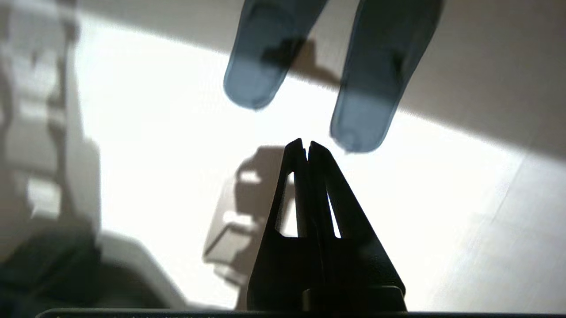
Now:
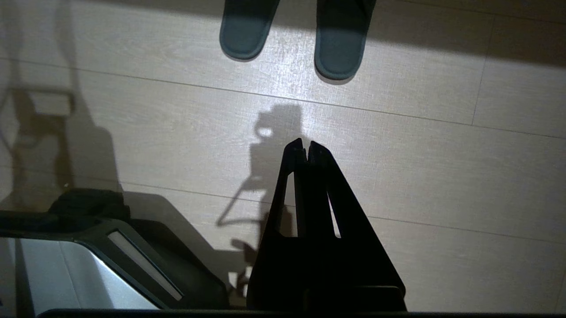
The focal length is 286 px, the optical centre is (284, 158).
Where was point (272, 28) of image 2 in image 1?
[288, 77]
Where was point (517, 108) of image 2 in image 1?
[550, 210]
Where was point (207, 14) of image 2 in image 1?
[213, 46]
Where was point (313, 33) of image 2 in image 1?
[336, 89]
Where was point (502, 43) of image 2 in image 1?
[552, 137]
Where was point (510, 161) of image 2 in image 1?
[526, 263]
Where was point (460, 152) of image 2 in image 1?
[474, 246]
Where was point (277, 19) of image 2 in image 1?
[294, 70]
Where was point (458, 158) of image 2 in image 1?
[470, 251]
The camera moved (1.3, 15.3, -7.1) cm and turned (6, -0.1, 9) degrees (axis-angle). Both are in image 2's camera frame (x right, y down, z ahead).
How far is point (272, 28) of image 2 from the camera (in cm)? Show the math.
In image 1: (288, 77)
Lens distortion: small
Without the rotation = (288, 77) rotated by (-6, 0.1, -9) degrees = (278, 109)
Shift in y = 109 - 28 = 81 px
Pixels from centre = 109 - 158 = -49 px
Depth = (focal length * move down - pixels from centre * move ahead) / shift = (286 * 15.3 - (-49) * (-7.1)) / 81 = (4375.8 - 347.9) / 81 = 4027.9 / 81 = 49.7 cm
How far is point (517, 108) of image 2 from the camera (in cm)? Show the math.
In image 1: (550, 210)
Lens distortion: small
Without the rotation = (550, 210) rotated by (-6, 0.1, -9) degrees = (563, 198)
Shift in y = 198 - 108 = 90 px
Pixels from centre = 198 - 158 = 40 px
Depth = (focal length * move down - pixels from centre * move ahead) / shift = (286 * 15.3 - 40 * (-7.1)) / 90 = (4375.8 - (-284)) / 90 = 4659.8 / 90 = 51.8 cm
